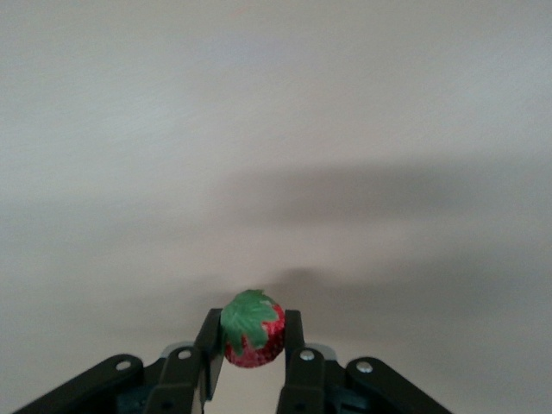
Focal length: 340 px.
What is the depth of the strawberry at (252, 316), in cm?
14.3
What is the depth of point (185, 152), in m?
0.186
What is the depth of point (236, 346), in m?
0.134
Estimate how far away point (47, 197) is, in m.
0.195
